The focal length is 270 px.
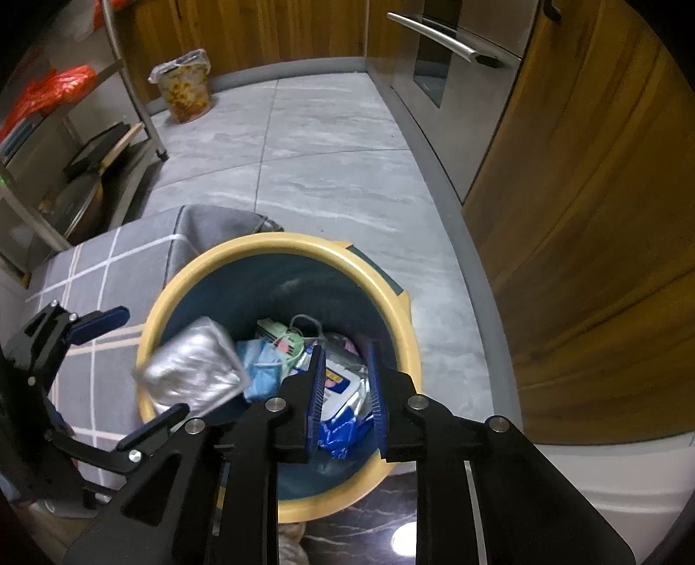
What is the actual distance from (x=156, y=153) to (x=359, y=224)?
0.792 meters

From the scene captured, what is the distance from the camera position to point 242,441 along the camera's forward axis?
61mm

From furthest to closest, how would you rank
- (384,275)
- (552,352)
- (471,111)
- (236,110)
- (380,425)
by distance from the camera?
1. (236,110)
2. (471,111)
3. (552,352)
4. (384,275)
5. (380,425)

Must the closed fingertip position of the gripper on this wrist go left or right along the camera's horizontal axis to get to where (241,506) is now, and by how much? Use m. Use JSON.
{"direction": "left", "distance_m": 0.025}

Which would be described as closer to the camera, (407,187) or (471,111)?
(471,111)

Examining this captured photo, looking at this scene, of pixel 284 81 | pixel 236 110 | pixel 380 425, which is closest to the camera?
pixel 380 425

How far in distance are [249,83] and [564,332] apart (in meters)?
1.513

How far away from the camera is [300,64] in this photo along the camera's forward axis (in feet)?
3.100

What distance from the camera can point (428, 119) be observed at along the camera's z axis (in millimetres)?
536

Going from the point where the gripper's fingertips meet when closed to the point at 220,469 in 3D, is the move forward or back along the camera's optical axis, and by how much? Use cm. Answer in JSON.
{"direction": "back", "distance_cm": 6.5}

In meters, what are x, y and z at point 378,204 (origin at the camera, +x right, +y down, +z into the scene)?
(0.072, -0.198, 0.616)

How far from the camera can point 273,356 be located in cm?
34.6

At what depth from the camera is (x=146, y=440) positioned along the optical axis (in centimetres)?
9.7

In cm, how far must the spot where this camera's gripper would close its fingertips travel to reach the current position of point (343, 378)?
16.3

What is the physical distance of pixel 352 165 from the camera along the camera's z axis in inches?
26.79

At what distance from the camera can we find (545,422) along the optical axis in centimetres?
25.9

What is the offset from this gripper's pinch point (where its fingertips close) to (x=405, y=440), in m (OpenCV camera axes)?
(0.015, 0.008, -0.062)

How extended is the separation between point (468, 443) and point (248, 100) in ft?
4.267

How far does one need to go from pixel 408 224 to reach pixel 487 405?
42.4 centimetres

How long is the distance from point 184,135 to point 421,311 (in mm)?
1086

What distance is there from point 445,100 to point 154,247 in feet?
1.909

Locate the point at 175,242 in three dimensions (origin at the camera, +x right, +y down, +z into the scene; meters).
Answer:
(-0.219, -0.057, 0.284)

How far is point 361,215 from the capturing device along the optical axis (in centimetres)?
60.0

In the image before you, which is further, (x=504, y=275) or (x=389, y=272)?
(x=389, y=272)

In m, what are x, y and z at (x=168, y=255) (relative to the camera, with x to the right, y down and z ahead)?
(-0.222, -0.039, 0.275)

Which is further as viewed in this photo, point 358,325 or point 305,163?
point 305,163

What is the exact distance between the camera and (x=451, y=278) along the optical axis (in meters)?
0.534
